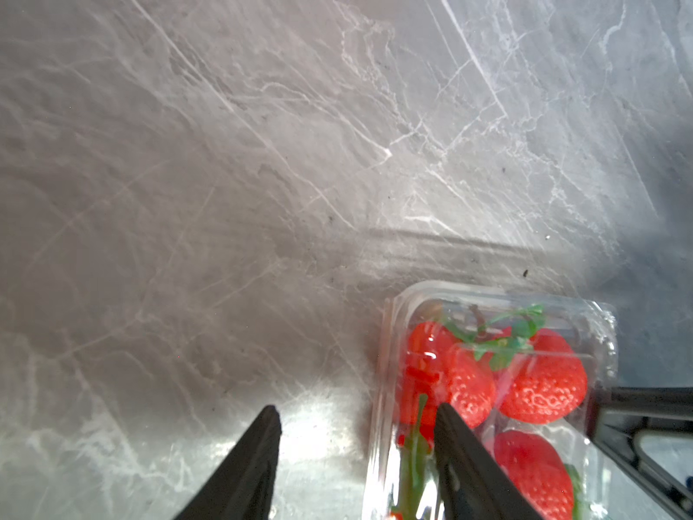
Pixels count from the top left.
Taking 8 cm as the threshold, is pixel column 79, row 333 beyond it from the camera?
yes

Looking at this photo, what's the depth of pixel column 600, row 248?
16.4 cm

Between pixel column 335, row 463 and pixel column 27, row 189, how far is it?
15.1 cm

What is the depth value of pixel column 335, row 463?
13.0 cm

Estimate depth: pixel column 303, row 132.
12.4 cm

distance from camera to pixel column 152, row 487?
11.4 cm

How far is pixel column 27, row 189 from me, looking through this camera?
10.4 cm

